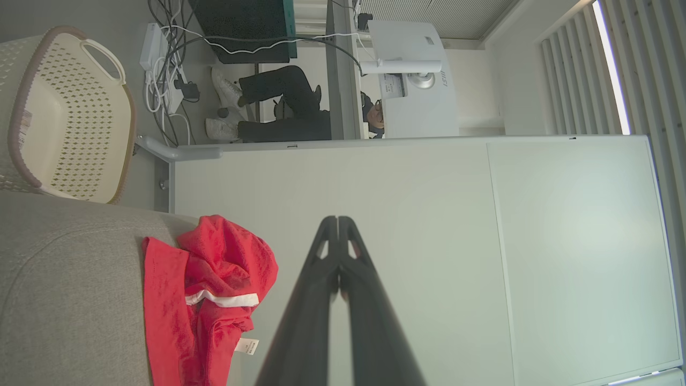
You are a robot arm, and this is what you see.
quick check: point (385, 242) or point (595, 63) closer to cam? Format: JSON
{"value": "point (385, 242)"}
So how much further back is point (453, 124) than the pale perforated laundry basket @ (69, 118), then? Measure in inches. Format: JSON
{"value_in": 23.6}
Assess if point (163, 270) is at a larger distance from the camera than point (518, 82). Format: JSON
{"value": false}
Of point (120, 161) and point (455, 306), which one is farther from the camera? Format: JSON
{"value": "point (455, 306)"}
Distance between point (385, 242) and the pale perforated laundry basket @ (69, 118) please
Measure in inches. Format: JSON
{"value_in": 35.6}
